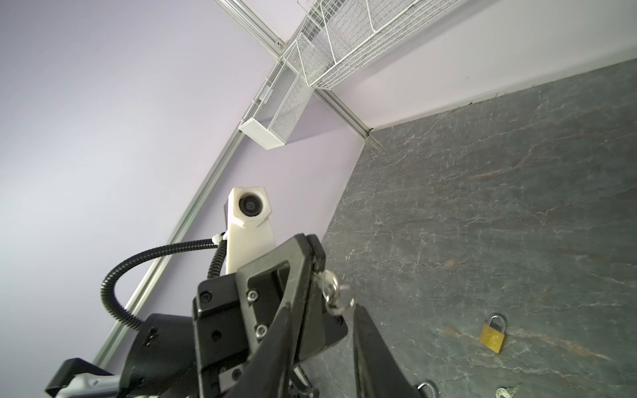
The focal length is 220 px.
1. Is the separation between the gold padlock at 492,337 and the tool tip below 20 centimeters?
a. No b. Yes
a. No
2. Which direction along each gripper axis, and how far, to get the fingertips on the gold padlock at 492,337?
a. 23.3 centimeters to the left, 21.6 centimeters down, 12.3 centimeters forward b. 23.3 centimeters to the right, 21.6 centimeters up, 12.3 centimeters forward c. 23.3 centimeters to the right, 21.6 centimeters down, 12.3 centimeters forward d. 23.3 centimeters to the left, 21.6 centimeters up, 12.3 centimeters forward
c. 23.3 centimeters to the right, 21.6 centimeters down, 12.3 centimeters forward
